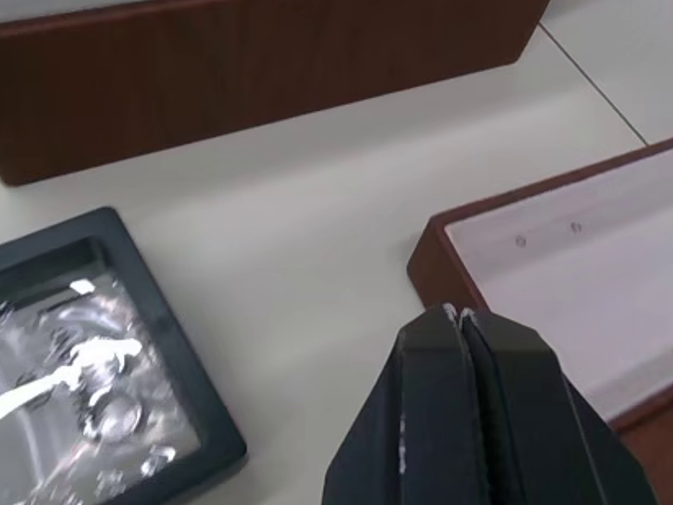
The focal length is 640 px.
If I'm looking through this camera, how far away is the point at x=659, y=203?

About 192 millimetres

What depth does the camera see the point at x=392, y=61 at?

About 198 millimetres

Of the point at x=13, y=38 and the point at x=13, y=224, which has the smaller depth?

The point at x=13, y=38

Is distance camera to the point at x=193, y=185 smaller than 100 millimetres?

No

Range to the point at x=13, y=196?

About 177 millimetres

